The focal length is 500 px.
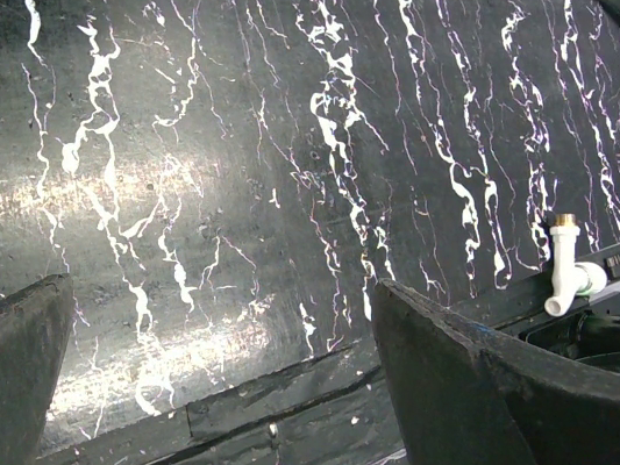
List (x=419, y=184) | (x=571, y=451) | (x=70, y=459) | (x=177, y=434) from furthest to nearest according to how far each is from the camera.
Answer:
(x=419, y=184) → (x=177, y=434) → (x=70, y=459) → (x=571, y=451)

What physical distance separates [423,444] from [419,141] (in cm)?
41.8

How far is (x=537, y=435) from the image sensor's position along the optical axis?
8.0 centimetres

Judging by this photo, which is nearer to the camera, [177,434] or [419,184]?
[177,434]

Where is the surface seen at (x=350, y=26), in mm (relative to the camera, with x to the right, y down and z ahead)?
(36, -191, 474)

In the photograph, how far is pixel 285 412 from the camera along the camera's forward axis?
1.304 ft

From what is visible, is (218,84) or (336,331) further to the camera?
(336,331)

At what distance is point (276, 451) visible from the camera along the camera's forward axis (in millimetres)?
385

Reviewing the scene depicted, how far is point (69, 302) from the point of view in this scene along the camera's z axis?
14.0 centimetres

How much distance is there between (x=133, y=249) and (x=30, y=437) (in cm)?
23.7

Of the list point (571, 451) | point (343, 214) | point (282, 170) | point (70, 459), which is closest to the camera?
point (571, 451)

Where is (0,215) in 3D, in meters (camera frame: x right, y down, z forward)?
(-0.194, -0.011, 0.289)

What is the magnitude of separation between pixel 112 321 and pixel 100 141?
0.125 meters

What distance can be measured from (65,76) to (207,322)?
0.201 meters

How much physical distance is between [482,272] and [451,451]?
451 mm

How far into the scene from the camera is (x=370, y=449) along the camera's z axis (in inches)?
16.93

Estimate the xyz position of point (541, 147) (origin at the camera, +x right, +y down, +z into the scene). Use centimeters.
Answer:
(26.0, -9.8, 61.8)

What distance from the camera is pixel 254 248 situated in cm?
39.1

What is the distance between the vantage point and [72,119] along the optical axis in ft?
1.055

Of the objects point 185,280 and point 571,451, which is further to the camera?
point 185,280

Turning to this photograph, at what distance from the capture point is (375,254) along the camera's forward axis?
0.459 meters

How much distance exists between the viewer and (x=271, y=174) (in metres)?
0.407

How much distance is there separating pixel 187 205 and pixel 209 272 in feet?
0.172
